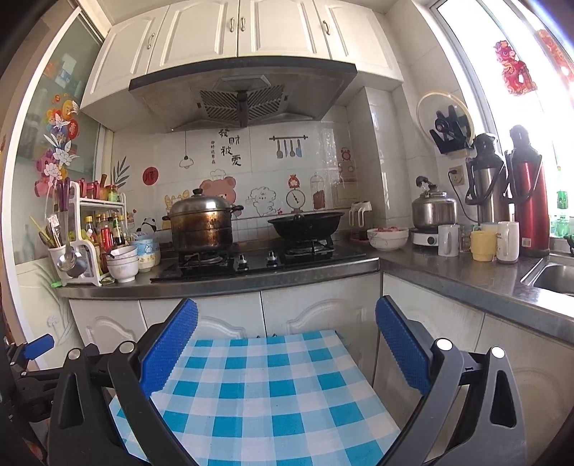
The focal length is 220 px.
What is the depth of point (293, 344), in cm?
59.5
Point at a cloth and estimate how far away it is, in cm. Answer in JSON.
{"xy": [290, 400], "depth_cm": 36.7}
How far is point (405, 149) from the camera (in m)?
0.972
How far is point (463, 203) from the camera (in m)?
0.716
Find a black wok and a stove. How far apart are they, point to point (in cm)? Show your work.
Black wok: at (301, 227), depth ≈ 80.8 cm
Stove: at (206, 262), depth ≈ 77.3 cm
Difference across the image ≈ 37.5 cm
Depth difference = 80.8 - 77.3 = 3.5 cm
Total distance = √(difference across the image² + depth difference²) = √(37.5² + 3.5²) = 37.7 cm
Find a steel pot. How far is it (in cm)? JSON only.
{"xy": [200, 219], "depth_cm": 74.8}
